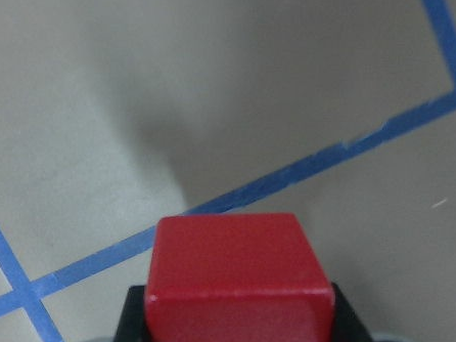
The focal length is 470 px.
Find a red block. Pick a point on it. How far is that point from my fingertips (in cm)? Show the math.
Where the fingertips would meet: at (231, 310), depth ≈ 16.0 cm
Red block: at (238, 297), depth ≈ 12.7 cm
Forward = object depth − fingertip depth = 12.7 − 16.0 = -3.3 cm
Right of the fingertips ≈ -0.1 cm
Down from the fingertips ≈ -1.5 cm
Total distance = √(forward² + right² + down²) = √((-3.3)² + (-0.1)² + (-1.5)²) = 3.6 cm
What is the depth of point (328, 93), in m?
0.223
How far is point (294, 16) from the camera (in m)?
0.218
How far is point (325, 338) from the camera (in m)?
0.130
